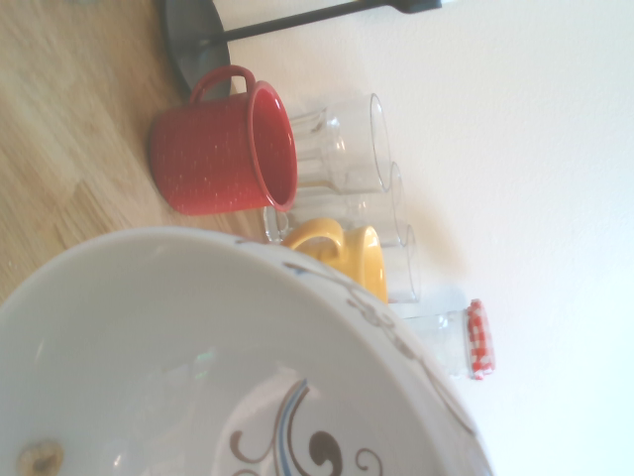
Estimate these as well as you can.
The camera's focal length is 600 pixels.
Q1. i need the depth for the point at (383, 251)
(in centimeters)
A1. 63.1 centimeters

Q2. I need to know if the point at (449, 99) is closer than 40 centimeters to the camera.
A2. nope

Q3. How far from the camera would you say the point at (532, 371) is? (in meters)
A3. 0.791 meters

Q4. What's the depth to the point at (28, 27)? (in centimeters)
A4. 29.9 centimeters

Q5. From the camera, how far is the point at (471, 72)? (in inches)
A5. 21.8 inches

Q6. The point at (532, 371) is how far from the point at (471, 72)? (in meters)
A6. 0.428 meters

